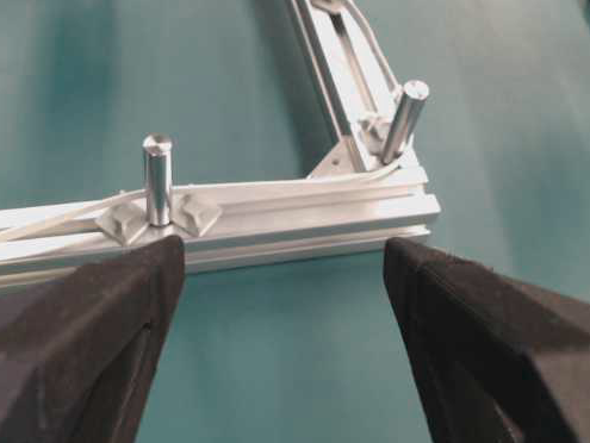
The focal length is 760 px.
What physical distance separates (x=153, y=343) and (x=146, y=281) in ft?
0.052

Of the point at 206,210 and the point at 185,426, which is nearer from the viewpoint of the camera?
the point at 185,426

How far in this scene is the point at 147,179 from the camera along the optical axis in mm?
333

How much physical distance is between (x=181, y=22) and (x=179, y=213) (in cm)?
17.8

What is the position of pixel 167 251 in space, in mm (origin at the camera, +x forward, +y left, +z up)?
(148, 25, -6)

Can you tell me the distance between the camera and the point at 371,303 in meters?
0.380

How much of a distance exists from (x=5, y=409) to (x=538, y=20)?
1.686ft

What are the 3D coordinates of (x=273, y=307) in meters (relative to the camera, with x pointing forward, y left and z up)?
(0.371, 0.010, -0.042)

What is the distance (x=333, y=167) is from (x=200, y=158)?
0.249ft

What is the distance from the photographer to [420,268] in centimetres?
13.9

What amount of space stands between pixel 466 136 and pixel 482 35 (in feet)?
0.317

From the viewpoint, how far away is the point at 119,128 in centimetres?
42.4

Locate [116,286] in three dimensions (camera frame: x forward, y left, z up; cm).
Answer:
(11.8, 2.8, -1.0)

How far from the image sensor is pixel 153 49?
1.524ft

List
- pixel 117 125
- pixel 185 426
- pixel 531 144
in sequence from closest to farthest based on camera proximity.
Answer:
pixel 185 426 < pixel 117 125 < pixel 531 144

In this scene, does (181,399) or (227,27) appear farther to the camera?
(227,27)

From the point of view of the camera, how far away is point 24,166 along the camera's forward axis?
40.0 centimetres

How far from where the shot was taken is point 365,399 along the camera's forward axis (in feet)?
1.147

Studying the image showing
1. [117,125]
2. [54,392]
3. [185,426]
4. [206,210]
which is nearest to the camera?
[54,392]

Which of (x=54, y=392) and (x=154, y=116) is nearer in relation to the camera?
(x=54, y=392)

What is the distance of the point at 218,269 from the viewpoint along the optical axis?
378 millimetres

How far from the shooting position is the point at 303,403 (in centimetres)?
34.5

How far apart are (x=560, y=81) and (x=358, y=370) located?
0.839 ft
